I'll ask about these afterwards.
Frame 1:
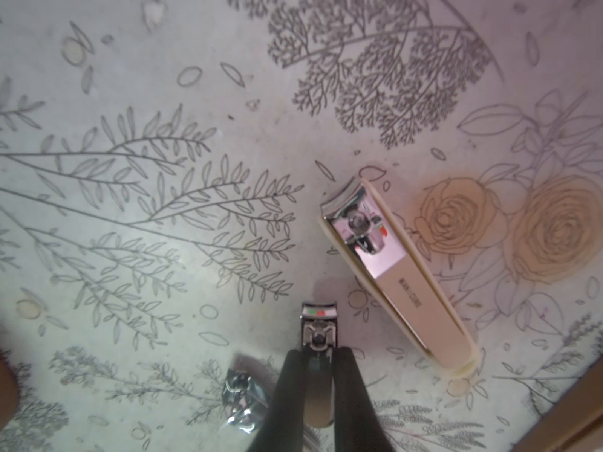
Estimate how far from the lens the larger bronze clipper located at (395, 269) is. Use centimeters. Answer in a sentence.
The larger bronze clipper located at (395, 269) appears at a camera distance of 8 centimeters.

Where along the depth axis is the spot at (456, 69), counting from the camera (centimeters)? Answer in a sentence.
The camera depth at the spot at (456, 69) is 7 centimeters.

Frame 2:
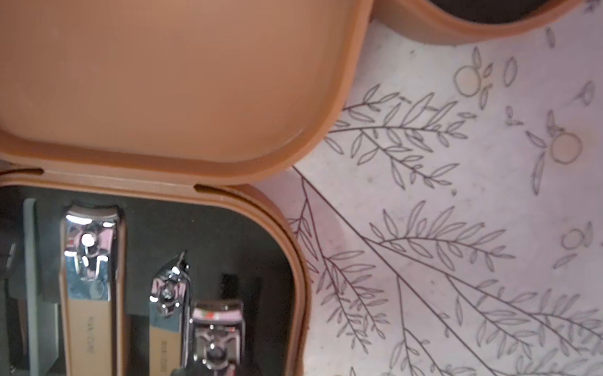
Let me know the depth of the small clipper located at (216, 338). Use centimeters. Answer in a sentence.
Seen from the camera, the small clipper located at (216, 338) lies at a depth of 9 centimeters.

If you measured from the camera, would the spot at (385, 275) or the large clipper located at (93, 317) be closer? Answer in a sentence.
Looking at the spot at (385, 275) and the large clipper located at (93, 317), the camera sits closer to the large clipper located at (93, 317).

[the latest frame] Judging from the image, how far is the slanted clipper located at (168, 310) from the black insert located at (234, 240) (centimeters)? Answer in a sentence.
The slanted clipper located at (168, 310) and the black insert located at (234, 240) are 3 centimeters apart.

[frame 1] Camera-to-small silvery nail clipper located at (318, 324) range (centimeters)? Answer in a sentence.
Measured from the camera, the small silvery nail clipper located at (318, 324) is 9 centimeters away.

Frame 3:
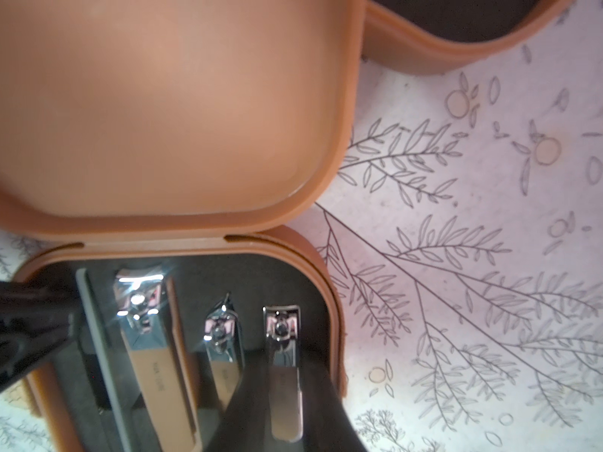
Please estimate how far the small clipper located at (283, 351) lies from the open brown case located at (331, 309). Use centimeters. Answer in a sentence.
The distance separating the small clipper located at (283, 351) and the open brown case located at (331, 309) is roughly 2 centimeters.

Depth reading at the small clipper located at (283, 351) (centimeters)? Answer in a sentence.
In this image, the depth of the small clipper located at (283, 351) is roughly 9 centimeters.

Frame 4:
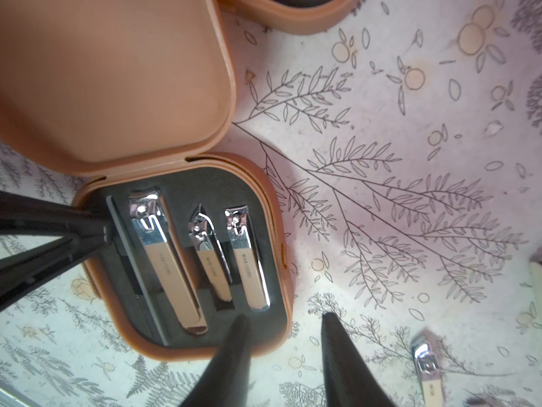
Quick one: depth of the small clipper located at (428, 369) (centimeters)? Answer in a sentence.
Seen from the camera, the small clipper located at (428, 369) lies at a depth of 13 centimeters.

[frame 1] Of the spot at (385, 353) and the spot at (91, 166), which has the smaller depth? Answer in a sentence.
Checking the spot at (385, 353) against the spot at (91, 166), the one with less depth is the spot at (91, 166).

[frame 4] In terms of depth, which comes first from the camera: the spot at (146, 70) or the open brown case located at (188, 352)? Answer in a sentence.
Comparing the spot at (146, 70) with the open brown case located at (188, 352), the nearer to the camera is the spot at (146, 70).

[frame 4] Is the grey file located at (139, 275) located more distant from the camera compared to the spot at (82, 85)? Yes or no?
Yes

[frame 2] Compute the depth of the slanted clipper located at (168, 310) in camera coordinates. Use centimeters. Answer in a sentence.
The camera depth at the slanted clipper located at (168, 310) is 10 centimeters.

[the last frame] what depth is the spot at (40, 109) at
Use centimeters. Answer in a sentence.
The distance from the camera to the spot at (40, 109) is 10 centimeters.

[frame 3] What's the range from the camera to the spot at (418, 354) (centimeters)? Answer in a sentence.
The distance from the camera to the spot at (418, 354) comes out to 11 centimeters.

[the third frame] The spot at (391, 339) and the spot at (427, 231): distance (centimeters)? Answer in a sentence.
From the spot at (391, 339) to the spot at (427, 231) it is 4 centimeters.

